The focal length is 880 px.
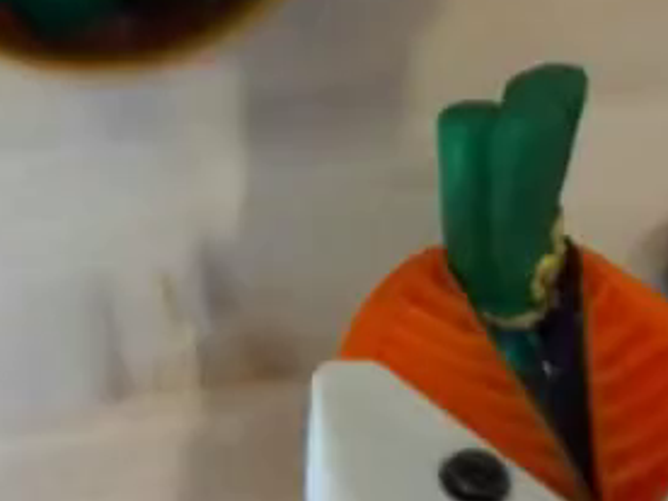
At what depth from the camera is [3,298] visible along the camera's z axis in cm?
34.9

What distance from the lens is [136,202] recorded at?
14.23 inches

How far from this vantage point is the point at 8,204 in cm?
35.0

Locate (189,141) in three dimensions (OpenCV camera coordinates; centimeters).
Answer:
(-6.0, -4.5, 36.7)

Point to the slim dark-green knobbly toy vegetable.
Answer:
(507, 187)

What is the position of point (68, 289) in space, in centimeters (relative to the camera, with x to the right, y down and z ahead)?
(-10.9, 1.6, 35.5)

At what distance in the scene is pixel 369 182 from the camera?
15.05 inches

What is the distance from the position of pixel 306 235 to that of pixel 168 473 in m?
0.115

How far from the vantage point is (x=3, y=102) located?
0.351 meters

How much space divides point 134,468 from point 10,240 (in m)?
0.106

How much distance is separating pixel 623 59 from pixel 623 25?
0.015 meters

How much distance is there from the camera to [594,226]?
40.3 cm

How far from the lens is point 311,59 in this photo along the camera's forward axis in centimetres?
37.8

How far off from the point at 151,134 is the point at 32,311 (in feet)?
0.286

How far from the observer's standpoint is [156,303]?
14.25 inches
